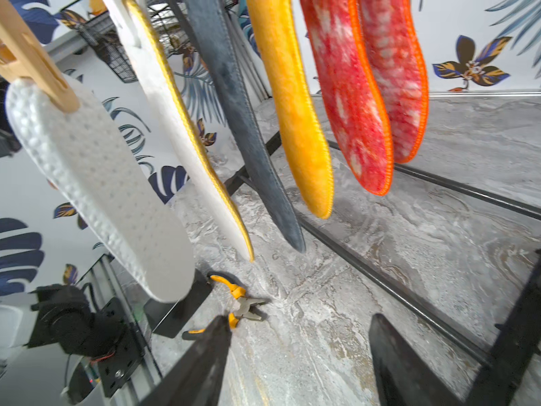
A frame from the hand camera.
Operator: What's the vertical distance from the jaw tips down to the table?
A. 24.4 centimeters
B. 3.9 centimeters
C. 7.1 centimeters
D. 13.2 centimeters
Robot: A
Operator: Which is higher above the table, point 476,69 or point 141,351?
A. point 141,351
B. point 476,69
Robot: B
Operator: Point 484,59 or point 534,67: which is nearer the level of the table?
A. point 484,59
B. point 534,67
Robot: B
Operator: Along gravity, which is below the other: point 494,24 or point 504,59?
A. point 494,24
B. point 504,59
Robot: B
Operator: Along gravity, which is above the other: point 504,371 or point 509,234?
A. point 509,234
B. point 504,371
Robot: B
